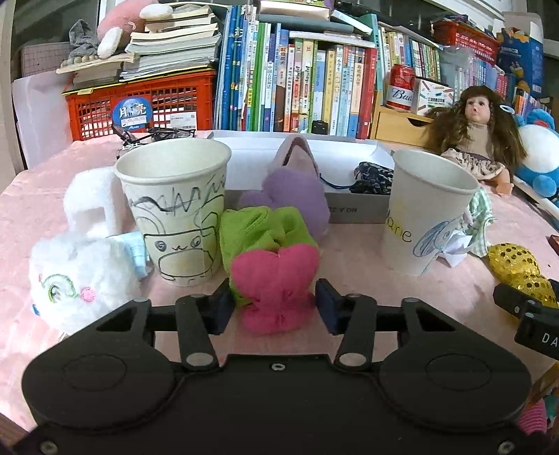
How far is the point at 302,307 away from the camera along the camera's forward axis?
0.128 metres

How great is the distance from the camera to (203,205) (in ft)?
0.474

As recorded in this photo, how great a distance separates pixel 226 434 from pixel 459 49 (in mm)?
777

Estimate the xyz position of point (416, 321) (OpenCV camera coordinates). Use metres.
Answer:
(0.046, 0.034, 0.074)

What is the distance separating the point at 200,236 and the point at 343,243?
0.132m

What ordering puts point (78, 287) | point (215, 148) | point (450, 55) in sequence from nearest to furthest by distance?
point (78, 287)
point (215, 148)
point (450, 55)

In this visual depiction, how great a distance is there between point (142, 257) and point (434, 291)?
0.231 metres

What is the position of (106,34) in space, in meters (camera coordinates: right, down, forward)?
(-0.357, -0.387, 0.346)

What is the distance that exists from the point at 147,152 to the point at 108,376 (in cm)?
15.6

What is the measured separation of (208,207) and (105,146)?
1.545ft

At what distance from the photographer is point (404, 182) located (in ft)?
0.554

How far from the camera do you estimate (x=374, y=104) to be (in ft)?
1.774

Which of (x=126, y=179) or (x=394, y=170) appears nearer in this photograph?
(x=126, y=179)

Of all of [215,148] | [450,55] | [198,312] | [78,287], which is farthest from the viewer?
[450,55]

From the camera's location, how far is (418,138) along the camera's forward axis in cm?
57.0

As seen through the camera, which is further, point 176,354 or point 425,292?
point 425,292

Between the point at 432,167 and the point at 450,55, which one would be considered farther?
the point at 450,55

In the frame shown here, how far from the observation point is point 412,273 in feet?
0.647

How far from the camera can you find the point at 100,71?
0.407 metres

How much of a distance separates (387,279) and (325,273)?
52 mm

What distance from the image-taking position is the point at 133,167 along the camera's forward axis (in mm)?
152

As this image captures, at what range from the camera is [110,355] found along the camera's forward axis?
0.171ft

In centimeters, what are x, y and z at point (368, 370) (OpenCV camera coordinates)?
(2.2, 3.7, 5.5)
